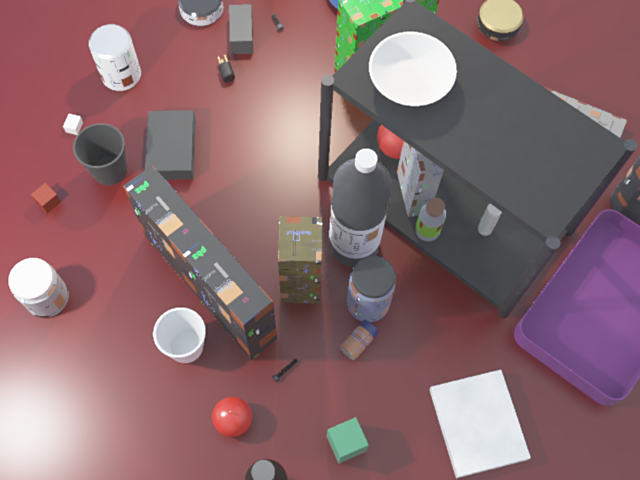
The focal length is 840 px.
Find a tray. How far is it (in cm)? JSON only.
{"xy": [592, 312], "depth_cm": 142.6}
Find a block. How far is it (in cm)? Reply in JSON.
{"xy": [73, 124], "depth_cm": 153.0}
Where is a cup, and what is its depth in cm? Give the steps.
Position in the image: (180, 334)
Edges: (154, 335), (204, 335)
Apparent span = 204 - 154 = 50 px
True span: about 8.5 cm
Distance = focal length * true span / apparent span = 840 * 8.5 / 50 = 142.8 cm
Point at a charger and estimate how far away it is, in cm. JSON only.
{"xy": [226, 71], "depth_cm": 157.4}
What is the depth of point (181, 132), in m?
1.509
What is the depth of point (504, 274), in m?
1.437
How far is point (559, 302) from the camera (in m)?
1.432
